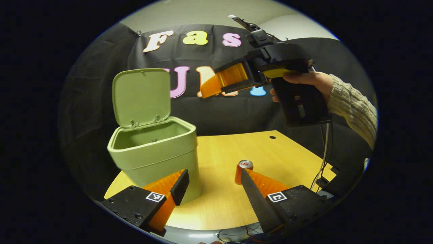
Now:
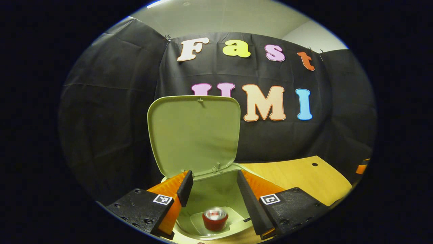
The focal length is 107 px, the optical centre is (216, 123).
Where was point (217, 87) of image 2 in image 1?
[174, 70]
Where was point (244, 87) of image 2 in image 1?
[198, 69]
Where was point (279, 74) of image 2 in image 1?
[233, 57]
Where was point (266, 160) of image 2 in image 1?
[224, 133]
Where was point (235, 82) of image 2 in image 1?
[191, 65]
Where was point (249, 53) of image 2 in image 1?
[206, 41]
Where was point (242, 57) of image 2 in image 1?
[199, 45]
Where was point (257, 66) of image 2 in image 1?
[212, 51]
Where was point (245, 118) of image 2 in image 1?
[199, 94]
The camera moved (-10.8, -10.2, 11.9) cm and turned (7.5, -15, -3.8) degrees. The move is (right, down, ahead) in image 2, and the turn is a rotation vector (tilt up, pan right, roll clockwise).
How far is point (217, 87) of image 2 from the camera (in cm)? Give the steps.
In image 1: (174, 70)
Lens distortion: too large to triangulate
Depth by eye ≈ 68.8 cm
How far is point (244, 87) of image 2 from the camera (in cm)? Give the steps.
In image 1: (198, 69)
Lens distortion: too large to triangulate
Depth by eye ≈ 68.1 cm
